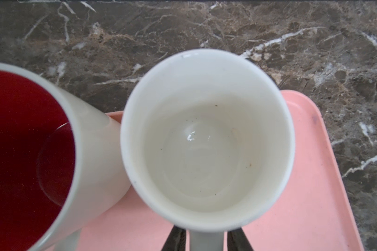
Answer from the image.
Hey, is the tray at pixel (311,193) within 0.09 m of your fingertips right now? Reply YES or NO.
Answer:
NO
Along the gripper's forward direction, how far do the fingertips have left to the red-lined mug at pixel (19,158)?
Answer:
44 mm
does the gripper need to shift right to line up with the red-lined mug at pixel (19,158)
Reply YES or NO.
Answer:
NO
